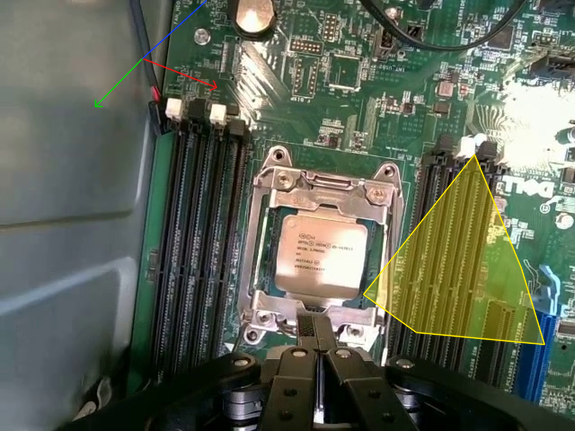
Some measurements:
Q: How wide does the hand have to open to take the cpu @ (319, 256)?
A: In reality, the cpu @ (319, 256) is 4.3 cm wide.
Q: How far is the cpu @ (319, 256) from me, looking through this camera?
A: The depth at the cpu @ (319, 256) is 17.4 cm.
